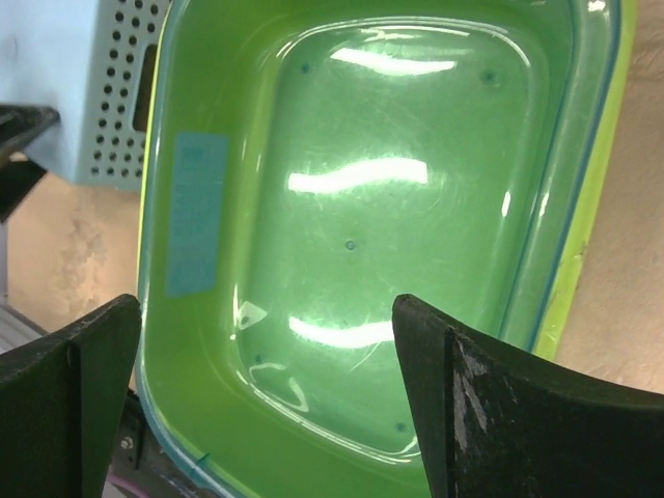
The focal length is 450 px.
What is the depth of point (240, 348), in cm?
39.8
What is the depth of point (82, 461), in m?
0.10
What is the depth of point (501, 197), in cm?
26.7
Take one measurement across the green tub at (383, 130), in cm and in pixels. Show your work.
True size ≈ 26.6 cm
Opposite edges: (140, 249), (584, 249)
Size in pixels = 584 - 140 = 444 px
